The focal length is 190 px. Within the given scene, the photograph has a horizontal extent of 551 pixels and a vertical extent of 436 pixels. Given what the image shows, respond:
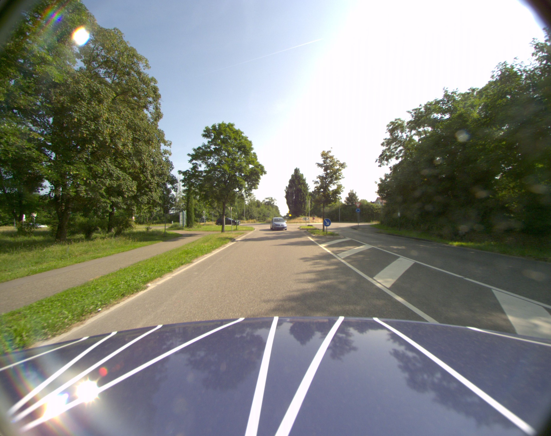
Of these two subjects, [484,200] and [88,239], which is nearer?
[484,200]

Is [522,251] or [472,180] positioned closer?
[522,251]

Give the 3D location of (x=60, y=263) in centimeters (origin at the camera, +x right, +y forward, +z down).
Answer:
(-883, 791, 175)

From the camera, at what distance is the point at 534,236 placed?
10.0 meters

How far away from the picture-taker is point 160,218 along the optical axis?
61703mm

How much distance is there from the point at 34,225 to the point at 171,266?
19.2 meters

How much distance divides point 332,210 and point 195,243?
51.7 meters

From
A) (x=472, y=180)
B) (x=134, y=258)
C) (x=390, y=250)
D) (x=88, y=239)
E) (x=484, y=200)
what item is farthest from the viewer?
(x=88, y=239)

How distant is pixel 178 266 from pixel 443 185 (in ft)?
59.5

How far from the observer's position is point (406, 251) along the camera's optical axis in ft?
29.4

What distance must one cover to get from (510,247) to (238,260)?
13444mm

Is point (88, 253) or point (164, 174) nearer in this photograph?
point (88, 253)

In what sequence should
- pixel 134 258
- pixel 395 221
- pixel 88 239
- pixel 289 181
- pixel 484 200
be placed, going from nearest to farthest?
pixel 134 258, pixel 484 200, pixel 88 239, pixel 395 221, pixel 289 181

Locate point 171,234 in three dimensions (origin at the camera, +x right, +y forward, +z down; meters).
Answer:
(-10.97, 20.17, 1.50)

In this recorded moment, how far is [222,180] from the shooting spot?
1652cm

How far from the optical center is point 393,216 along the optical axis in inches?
894

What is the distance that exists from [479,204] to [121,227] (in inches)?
1092

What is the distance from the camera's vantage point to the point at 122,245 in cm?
1195

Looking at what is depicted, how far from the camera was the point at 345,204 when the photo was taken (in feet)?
192

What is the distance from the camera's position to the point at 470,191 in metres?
12.8

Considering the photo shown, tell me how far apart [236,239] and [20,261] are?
32.2ft

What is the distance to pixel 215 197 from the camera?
19.4m

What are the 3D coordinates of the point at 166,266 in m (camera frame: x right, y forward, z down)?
(-3.99, 7.02, 1.67)
